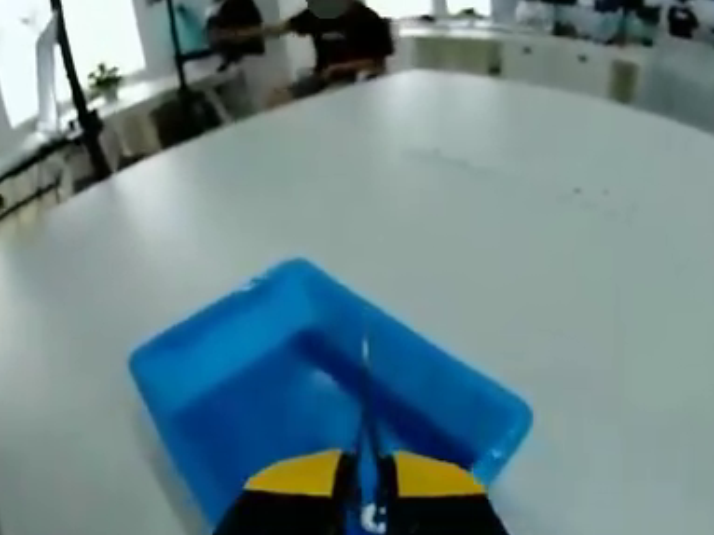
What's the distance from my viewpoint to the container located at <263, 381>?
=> 9.1 in
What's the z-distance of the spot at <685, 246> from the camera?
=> 11.3 in
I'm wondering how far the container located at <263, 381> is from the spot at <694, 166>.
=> 25.9 in
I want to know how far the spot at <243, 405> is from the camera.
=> 8.6 in
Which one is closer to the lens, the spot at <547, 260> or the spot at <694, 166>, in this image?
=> the spot at <547, 260>
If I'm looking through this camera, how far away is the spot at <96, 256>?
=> 15.5 in
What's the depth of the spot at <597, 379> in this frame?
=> 7.9 in
